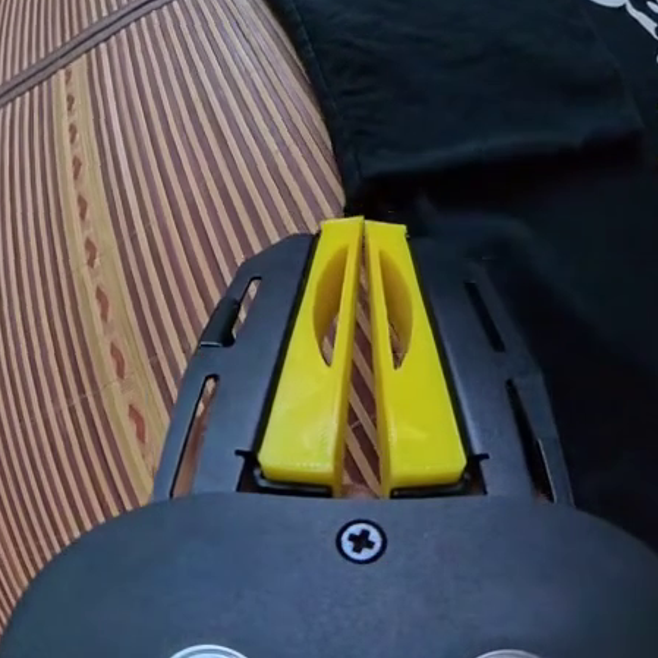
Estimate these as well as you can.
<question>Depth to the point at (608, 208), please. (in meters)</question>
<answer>roughly 0.223 m</answer>
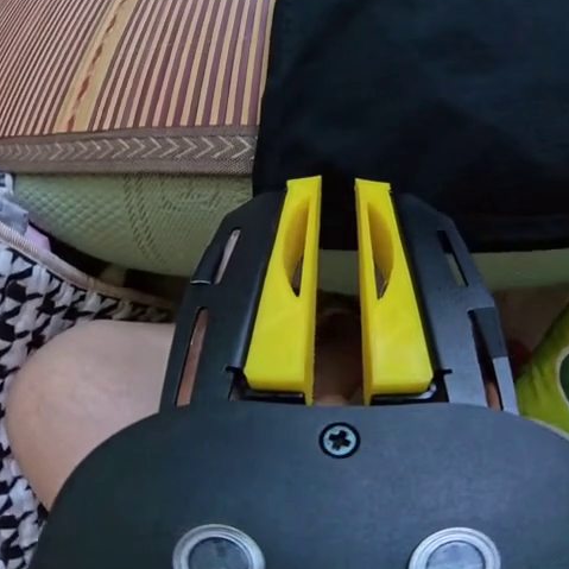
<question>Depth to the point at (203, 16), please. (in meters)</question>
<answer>roughly 0.256 m</answer>
